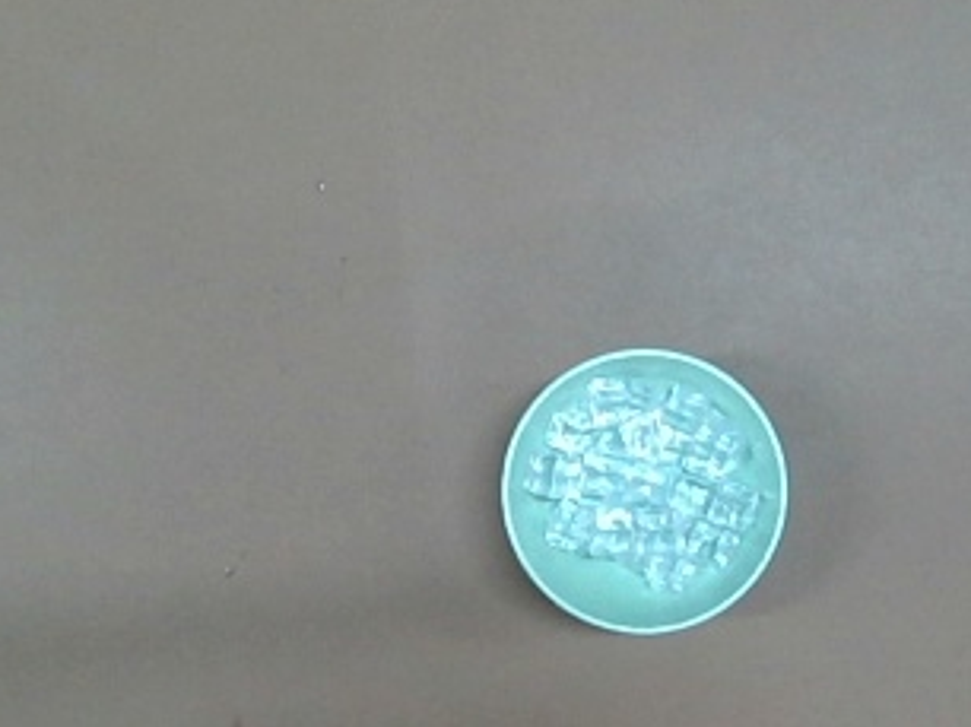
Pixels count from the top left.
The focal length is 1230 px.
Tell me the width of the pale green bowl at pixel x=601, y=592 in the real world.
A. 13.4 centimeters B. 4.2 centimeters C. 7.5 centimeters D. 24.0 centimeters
A
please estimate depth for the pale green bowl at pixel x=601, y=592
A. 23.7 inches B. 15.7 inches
A
